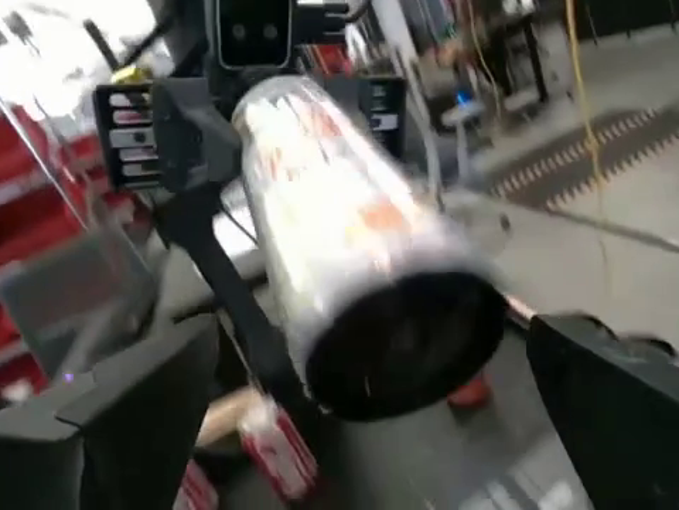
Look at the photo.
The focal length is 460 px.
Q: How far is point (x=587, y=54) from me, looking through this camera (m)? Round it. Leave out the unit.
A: 5.37
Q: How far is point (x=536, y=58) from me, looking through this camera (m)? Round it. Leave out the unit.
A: 4.68
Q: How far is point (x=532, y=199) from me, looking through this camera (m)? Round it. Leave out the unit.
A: 3.18
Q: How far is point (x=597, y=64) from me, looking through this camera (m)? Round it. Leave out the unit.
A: 5.19
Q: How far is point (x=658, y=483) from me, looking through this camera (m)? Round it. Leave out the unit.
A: 0.07
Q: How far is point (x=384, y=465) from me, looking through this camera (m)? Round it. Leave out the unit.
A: 0.60
